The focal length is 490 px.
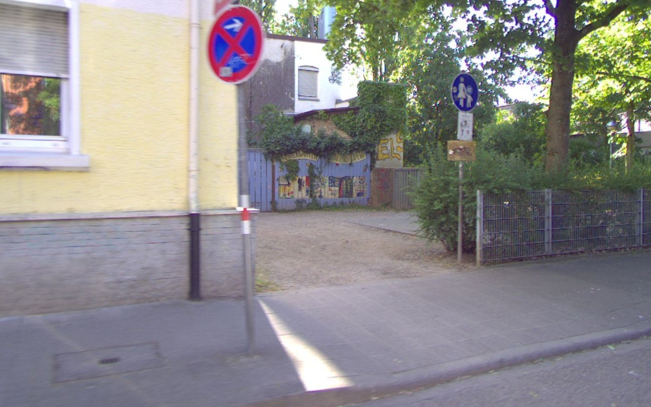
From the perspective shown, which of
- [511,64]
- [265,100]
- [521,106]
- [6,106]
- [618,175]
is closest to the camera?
[6,106]

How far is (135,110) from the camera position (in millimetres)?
5123

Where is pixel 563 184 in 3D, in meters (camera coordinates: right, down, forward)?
(4.03, -0.32, 8.57)

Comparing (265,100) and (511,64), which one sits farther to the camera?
(265,100)

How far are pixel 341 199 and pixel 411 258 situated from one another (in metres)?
10.8

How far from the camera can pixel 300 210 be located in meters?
16.3

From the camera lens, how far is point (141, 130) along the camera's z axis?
16.9 ft

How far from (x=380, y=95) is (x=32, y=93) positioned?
630 inches

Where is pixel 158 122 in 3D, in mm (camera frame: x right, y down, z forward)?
(-1860, -870, 5278)

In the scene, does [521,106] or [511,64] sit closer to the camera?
[511,64]

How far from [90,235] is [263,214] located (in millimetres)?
9499

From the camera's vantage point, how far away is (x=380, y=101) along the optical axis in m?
19.8

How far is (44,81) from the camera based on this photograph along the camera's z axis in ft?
17.3

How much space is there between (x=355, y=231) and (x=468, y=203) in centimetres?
400

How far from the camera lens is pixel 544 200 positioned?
8305mm

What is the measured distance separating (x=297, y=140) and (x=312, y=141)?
0.56m

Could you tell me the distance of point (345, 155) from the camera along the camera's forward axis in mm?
18881

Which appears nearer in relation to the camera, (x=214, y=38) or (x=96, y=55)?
(x=214, y=38)

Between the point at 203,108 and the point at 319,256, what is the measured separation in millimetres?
3418

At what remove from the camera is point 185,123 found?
539 centimetres

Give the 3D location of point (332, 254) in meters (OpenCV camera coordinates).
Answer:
(0.10, 0.82, 8.30)

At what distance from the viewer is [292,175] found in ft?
59.0

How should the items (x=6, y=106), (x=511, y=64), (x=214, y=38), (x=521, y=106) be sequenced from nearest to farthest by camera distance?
(x=214, y=38), (x=6, y=106), (x=511, y=64), (x=521, y=106)
